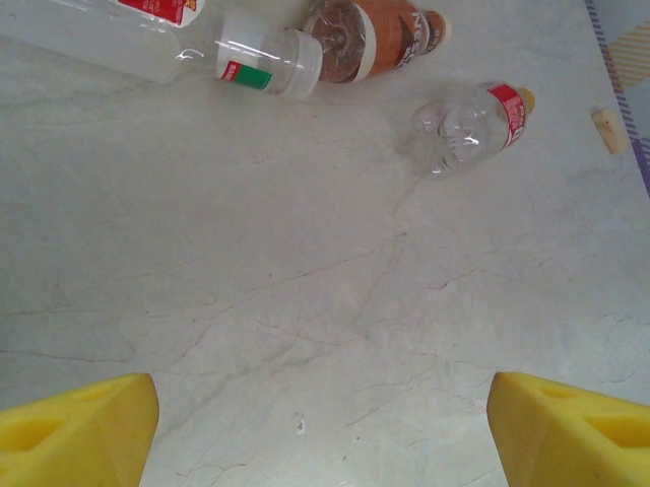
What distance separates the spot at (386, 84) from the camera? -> 345 mm.
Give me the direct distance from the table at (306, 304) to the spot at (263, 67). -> 148 mm.
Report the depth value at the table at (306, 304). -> 255 mm.
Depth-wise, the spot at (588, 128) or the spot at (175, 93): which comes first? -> The spot at (175, 93).
